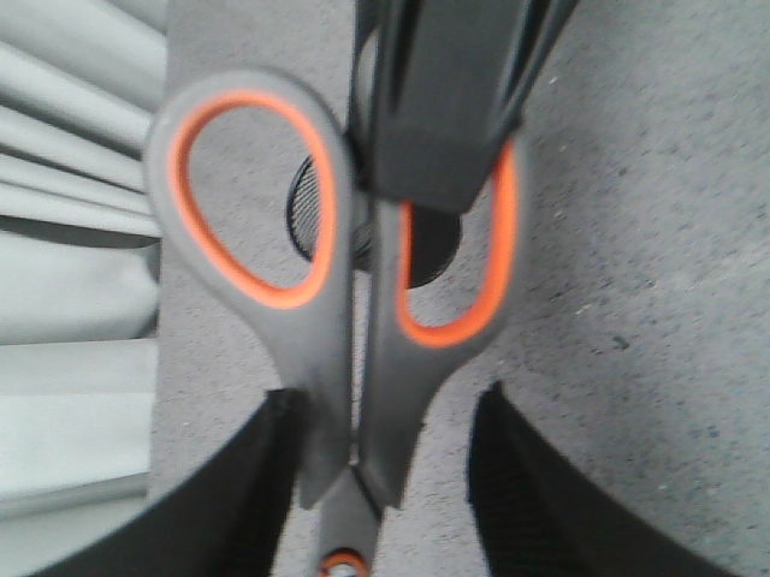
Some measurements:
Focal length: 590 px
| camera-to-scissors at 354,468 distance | 0.13 metres |
